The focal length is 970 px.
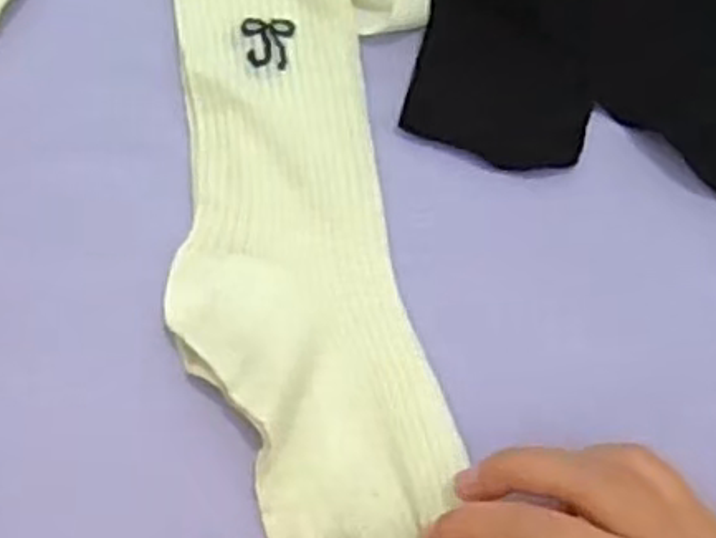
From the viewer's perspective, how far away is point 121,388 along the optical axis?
0.342 meters

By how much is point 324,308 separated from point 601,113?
0.130 meters

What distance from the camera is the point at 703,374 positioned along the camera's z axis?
35.5 centimetres

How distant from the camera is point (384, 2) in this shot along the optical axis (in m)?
0.383

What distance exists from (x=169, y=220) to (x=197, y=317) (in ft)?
0.149

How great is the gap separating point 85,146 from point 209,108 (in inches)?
1.93

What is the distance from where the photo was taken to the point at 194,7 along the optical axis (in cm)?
38.2

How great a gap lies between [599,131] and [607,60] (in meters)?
0.028

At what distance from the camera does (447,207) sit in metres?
0.362

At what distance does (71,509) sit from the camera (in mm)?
331

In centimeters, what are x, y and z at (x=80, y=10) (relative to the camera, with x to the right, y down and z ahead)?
(-11.0, -10.1, 38.2)

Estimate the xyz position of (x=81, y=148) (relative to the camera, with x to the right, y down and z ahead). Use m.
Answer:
(-0.105, -0.045, 0.367)

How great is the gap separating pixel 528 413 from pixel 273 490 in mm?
94

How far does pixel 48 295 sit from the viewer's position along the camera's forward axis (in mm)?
348

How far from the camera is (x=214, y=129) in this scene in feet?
1.214

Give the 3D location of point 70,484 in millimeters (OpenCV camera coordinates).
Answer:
(-101, 75, 333)

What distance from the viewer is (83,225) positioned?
0.357 metres

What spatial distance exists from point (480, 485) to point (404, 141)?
0.134m
